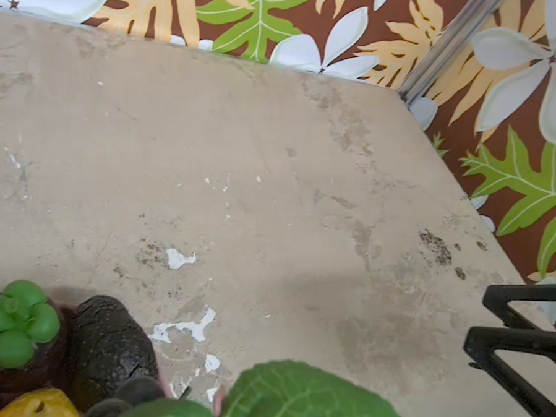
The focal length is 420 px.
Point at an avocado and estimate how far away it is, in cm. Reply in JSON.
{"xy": [108, 356], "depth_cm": 25.5}
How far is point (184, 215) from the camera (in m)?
0.427
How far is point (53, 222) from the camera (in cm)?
36.3
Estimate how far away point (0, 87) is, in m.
0.419
